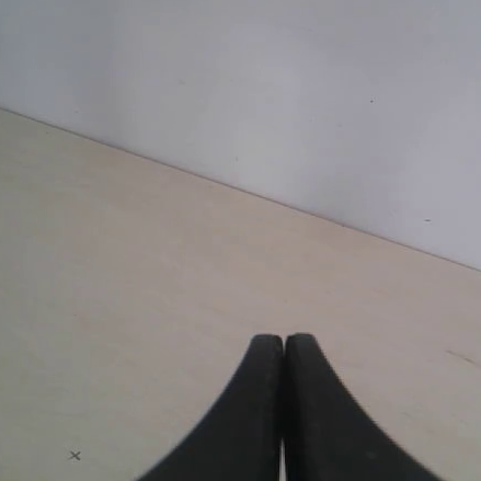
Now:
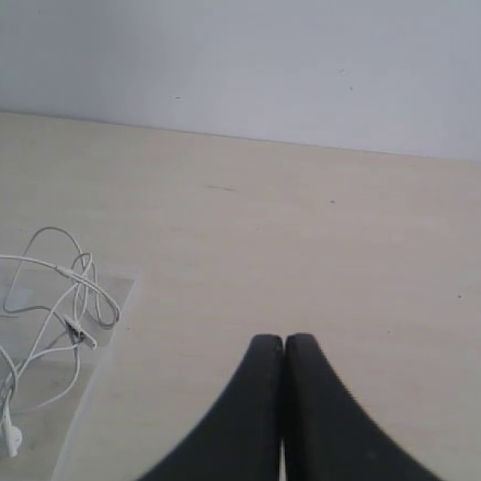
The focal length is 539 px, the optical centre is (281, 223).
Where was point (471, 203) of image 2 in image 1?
out of view
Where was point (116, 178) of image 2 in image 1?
[349, 317]
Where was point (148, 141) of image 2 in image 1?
[384, 265]
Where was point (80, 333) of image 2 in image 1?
out of view
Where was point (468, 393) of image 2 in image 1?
out of view
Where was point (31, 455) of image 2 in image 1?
out of view
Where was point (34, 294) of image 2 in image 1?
hidden
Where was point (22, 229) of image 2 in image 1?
hidden
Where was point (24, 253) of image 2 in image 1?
hidden
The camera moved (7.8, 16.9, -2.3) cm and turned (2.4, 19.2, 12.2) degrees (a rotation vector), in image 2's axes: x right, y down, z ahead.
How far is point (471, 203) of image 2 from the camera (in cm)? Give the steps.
Same point in image 1: out of view, so can't triangulate
Estimated depth ≈ 60.7 cm
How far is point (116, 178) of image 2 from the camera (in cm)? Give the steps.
Same point in image 1: (349, 317)
Lens distortion: small
With the camera's turn undone = (349, 317) rotated by (-2.4, -19.2, -12.2) degrees = (189, 344)
Shift in y = 344 − 178 = 166 px
Pixels from centre = 344 − 223 = 121 px
Depth = (focal length × move down − pixels from centre × move ahead) ÷ shift = (539 × 16.9 − 121 × (-2.3)) ÷ 166 = (9109.1 − (-278.3)) ÷ 166 = 9387.4 ÷ 166 = 56.6 cm
